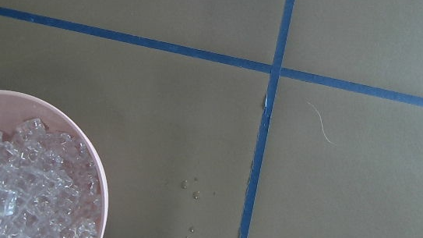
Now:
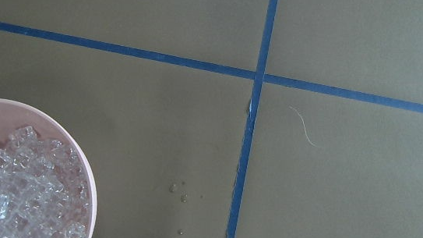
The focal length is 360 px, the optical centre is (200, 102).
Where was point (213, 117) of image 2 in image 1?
[227, 112]
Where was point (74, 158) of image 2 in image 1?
[84, 152]
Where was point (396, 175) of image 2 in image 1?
[414, 175]
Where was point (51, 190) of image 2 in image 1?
[60, 185]
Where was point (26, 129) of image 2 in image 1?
[34, 121]
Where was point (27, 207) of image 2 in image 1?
[36, 202]
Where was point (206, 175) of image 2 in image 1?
[219, 171]
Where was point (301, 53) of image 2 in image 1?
[319, 46]
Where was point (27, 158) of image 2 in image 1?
[35, 151]
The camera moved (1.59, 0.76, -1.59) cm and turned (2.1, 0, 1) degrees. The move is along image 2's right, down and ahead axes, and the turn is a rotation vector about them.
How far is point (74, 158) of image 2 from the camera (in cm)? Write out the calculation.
In image 1: (84, 152)
Lens distortion: small
Without the rotation = (84, 152) rotated by (-2.1, 0, -1) degrees = (84, 168)
Disparity in x = 84 - 74 = 10 px
Pixels from centre = 84 - 200 = -116 px
Depth = (focal length * move right - pixels from centre * move ahead) / disparity = (360 * 1.59 - (-116) * (-1.59)) / 10 = (572.4 - 184.44) / 10 = 387.96 / 10 = 38.8 cm
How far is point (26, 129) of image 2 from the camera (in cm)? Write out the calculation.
In image 1: (34, 121)
Lens distortion: small
Without the rotation = (34, 121) rotated by (-2.1, 0, -1) degrees = (34, 137)
Disparity in x = 34 - 26 = 8 px, too small to triangulate
Depth ≈ 38.3 cm
